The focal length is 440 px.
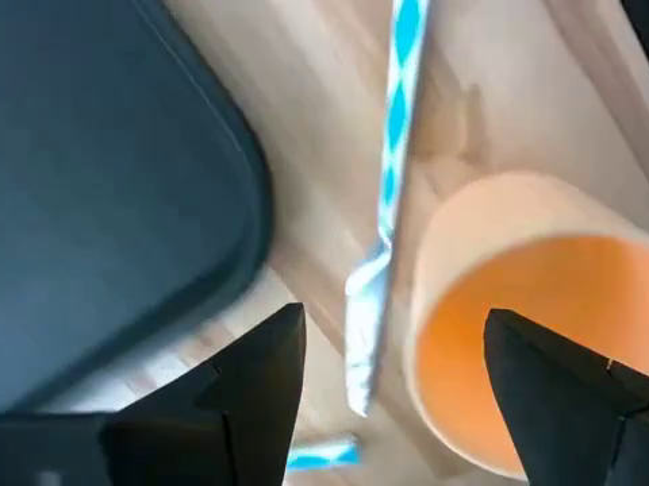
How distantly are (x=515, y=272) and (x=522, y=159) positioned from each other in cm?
5.3

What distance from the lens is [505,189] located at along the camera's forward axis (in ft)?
0.582

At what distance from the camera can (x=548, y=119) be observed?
0.175 metres

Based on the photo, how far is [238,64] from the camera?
19.1 centimetres

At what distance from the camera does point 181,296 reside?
0.237m

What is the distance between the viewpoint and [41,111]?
21.8 centimetres

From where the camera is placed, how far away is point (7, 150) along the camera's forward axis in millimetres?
229

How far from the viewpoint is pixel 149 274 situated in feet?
0.782

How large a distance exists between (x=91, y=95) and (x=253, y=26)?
0.085 metres

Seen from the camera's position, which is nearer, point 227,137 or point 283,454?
point 283,454

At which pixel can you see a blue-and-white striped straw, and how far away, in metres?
(384,203), 0.200 metres

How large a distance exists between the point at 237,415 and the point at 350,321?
0.168m

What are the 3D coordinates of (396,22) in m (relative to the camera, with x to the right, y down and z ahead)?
(0.029, -0.087, 0.170)

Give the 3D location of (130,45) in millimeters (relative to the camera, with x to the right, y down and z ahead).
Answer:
(-85, -87, 198)

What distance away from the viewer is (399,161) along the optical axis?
0.626 ft

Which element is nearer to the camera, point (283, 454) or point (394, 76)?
point (283, 454)

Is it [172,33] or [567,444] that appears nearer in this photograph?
[567,444]

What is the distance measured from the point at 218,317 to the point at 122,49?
137 mm
